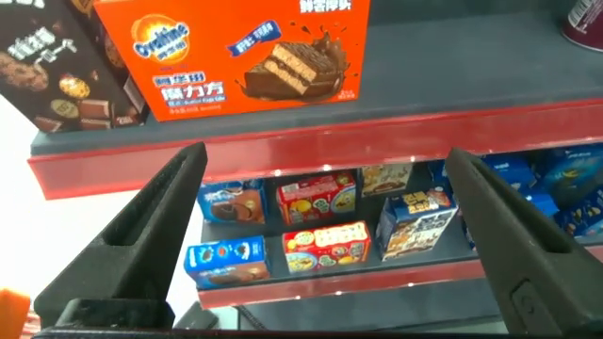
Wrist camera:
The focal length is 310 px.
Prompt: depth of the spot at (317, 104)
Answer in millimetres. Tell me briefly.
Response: Approximately 266 mm.

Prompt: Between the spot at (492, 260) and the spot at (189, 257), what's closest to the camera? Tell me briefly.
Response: Going with the spot at (492, 260).

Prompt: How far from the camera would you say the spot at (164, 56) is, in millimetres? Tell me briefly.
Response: Depth: 218 mm.

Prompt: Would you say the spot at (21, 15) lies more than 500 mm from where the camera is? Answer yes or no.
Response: No.

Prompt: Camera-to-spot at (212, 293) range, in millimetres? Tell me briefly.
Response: Maybe 582 mm.

